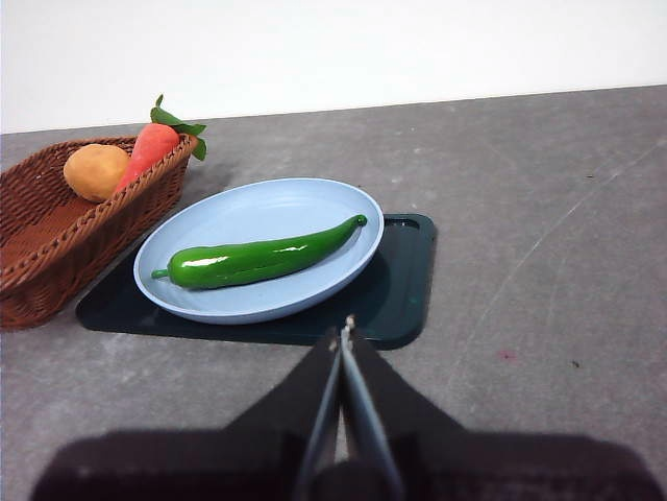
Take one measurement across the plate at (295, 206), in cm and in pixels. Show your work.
True span ~ 19.1 cm
Opposite edges: (137, 284), (383, 219)
Span in the image = sqrt((383 - 137)**2 + (284 - 219)**2) = 254 px
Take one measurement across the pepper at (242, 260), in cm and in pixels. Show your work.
True span ~ 15.4 cm
Opposite edges: (154, 278), (346, 240)
Span in the image = sqrt((346 - 154)**2 + (278 - 240)**2) = 196 px
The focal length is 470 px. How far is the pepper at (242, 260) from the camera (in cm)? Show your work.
Depth = focal length * true span / span in the image = 470 * 15.4 / 196 = 36.9 cm
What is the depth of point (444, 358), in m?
0.285
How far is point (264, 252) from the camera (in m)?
0.357
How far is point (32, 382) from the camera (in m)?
0.314
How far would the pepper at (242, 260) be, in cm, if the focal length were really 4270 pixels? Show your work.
Depth = focal length * true span / span in the image = 4270 * 15.4 / 196 = 335.5 cm
